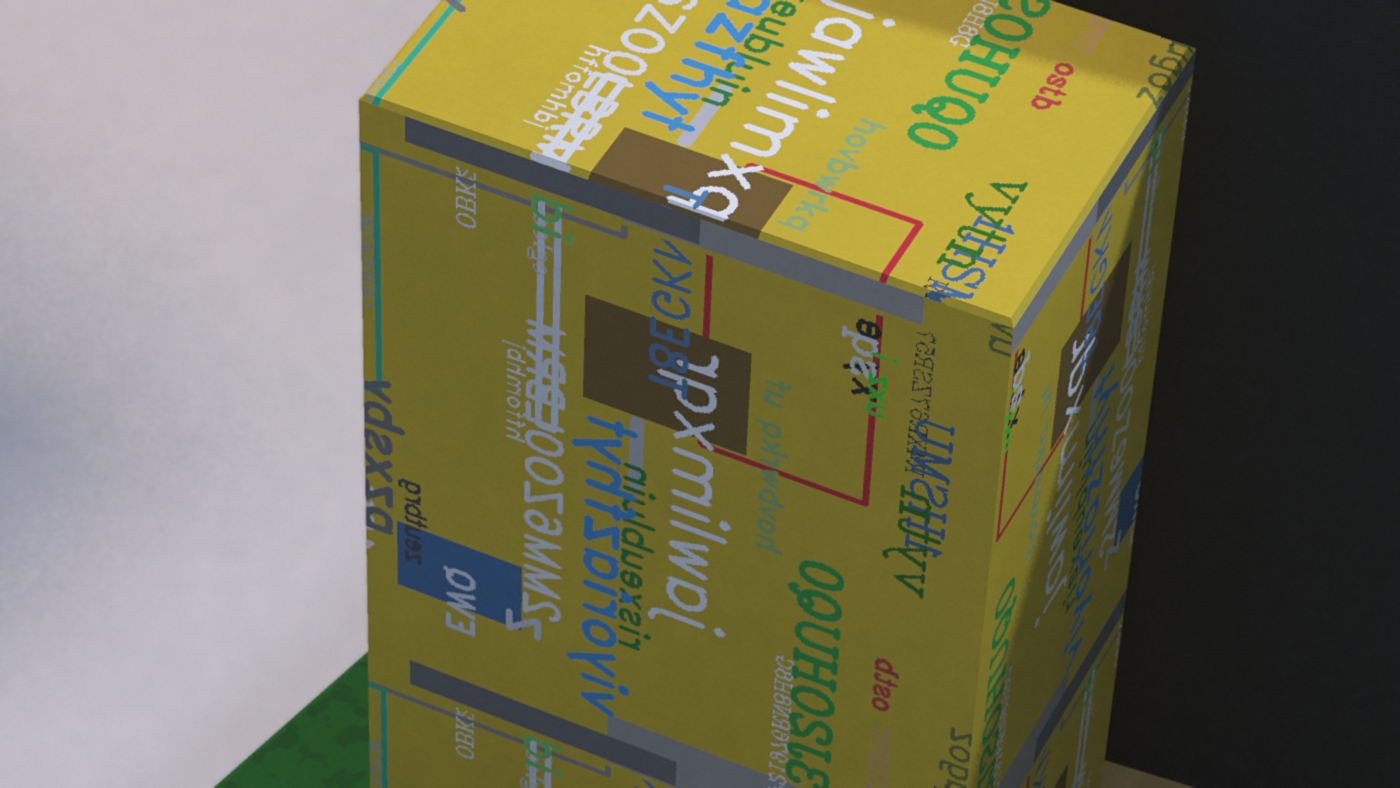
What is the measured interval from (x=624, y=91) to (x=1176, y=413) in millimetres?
123

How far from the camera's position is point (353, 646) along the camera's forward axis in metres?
1.913

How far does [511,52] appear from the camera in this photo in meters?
0.688

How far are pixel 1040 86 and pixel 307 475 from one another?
1305 millimetres

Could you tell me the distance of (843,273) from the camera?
662 mm

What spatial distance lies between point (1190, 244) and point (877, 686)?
0.084 meters

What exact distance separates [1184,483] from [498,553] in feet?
0.366

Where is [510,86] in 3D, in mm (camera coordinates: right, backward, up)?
(-25, -683, 40)

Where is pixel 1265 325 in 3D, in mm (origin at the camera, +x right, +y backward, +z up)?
(81, -749, 10)

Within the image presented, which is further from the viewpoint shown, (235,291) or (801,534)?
(235,291)

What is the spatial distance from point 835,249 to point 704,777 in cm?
10.6

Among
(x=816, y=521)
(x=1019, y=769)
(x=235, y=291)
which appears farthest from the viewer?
(x=235, y=291)

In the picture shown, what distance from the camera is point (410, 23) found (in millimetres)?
2168

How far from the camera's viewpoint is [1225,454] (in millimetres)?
769

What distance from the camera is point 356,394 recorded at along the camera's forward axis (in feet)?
6.588

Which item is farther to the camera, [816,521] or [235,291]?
[235,291]

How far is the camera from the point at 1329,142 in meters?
0.722

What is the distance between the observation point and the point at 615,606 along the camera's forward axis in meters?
0.723

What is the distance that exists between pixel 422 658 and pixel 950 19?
0.415 ft

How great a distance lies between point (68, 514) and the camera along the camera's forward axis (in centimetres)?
195.7

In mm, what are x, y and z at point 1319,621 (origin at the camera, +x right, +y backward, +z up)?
(93, -784, -34)

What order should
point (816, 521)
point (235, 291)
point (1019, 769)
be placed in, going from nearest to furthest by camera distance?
point (816, 521) → point (1019, 769) → point (235, 291)
